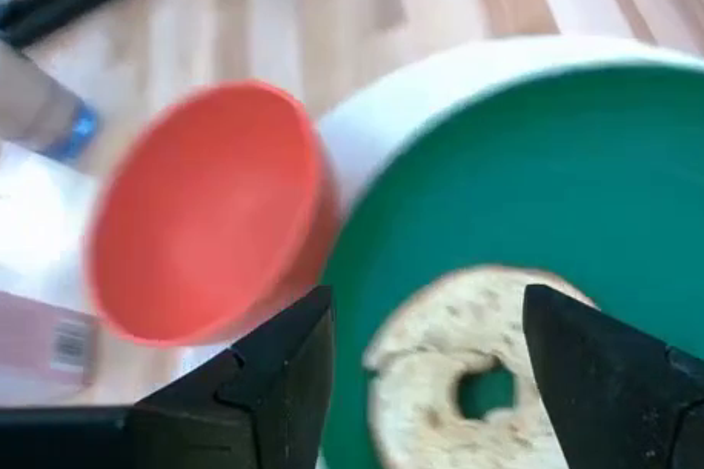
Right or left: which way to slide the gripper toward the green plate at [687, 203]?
right

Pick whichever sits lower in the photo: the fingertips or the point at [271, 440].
the point at [271, 440]

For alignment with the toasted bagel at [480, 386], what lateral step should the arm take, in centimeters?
right 3.2 centimeters

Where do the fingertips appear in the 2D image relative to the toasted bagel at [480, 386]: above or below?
above

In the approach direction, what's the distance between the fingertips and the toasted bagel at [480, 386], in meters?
0.084 meters

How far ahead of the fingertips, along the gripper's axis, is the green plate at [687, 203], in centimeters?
11.6 centimeters

